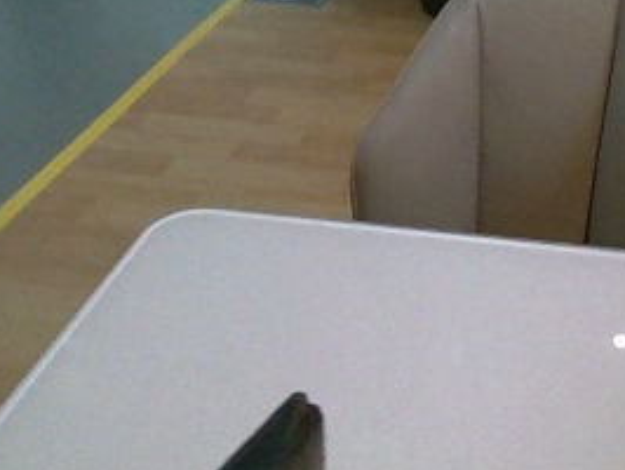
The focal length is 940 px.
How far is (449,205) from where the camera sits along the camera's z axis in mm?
886

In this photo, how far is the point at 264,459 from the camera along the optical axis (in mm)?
89

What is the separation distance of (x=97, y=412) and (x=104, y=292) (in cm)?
14.3

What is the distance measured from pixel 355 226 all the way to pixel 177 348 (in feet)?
0.746

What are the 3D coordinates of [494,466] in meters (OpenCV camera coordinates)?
(0.111, 0.141, 0.564)

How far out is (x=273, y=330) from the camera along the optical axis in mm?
708

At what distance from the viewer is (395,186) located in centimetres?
87.4

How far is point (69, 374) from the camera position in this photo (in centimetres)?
67.4

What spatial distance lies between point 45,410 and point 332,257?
270mm

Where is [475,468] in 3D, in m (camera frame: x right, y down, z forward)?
(0.100, 0.142, 0.564)

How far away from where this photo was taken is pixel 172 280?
0.772 meters

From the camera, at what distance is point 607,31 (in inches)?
32.45

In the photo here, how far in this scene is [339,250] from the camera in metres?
0.820

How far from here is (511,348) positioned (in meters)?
0.669

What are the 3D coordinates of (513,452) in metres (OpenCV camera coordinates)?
(0.125, 0.135, 0.573)
